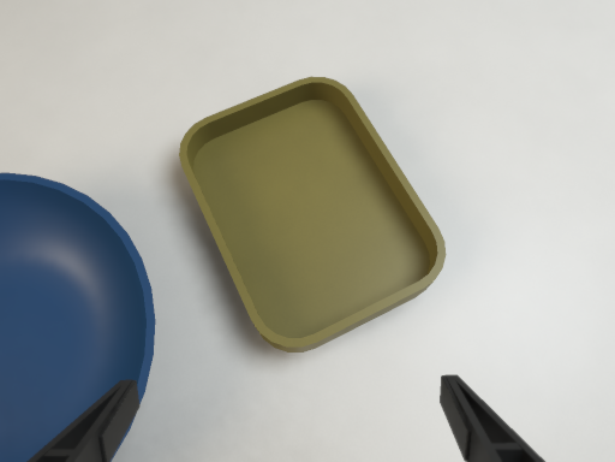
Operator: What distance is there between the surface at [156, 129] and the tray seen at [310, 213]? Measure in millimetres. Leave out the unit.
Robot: 85
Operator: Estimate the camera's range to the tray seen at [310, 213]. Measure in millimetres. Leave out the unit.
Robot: 205
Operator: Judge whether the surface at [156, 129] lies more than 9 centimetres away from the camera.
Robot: Yes
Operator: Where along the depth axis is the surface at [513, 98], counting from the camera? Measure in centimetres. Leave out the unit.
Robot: 23.0
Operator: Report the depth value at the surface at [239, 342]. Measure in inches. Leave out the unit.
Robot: 7.4
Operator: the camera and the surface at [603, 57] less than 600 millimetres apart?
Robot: Yes
